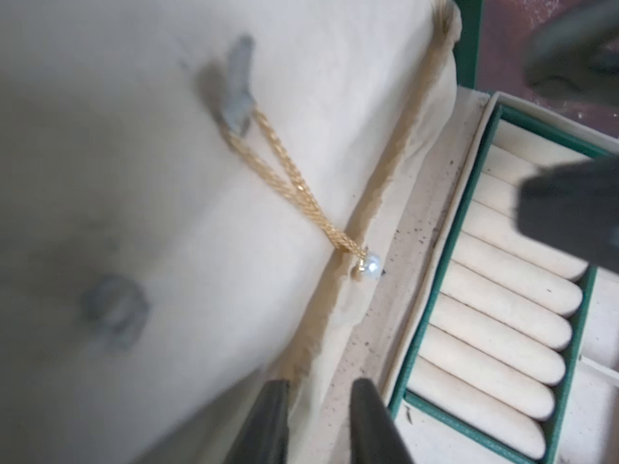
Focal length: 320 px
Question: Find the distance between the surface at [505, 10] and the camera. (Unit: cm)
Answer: 25.3 centimeters

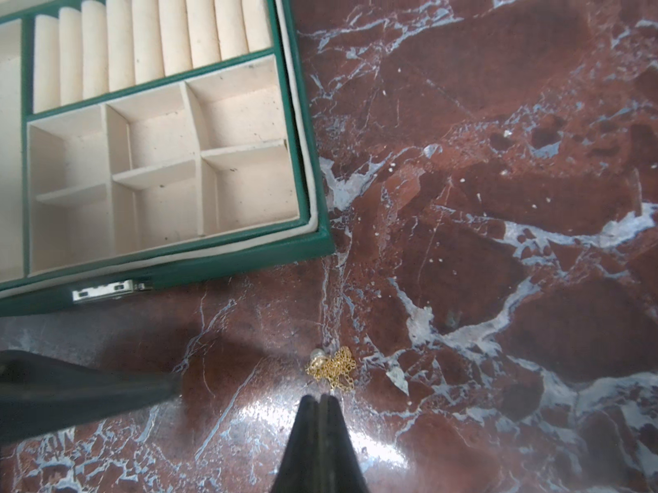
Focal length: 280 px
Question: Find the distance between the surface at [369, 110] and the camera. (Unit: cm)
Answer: 19.7 centimeters

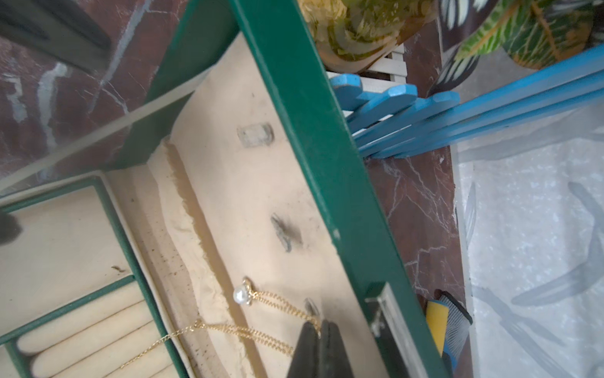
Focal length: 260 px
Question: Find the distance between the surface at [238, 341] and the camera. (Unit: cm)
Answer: 17.1 centimeters

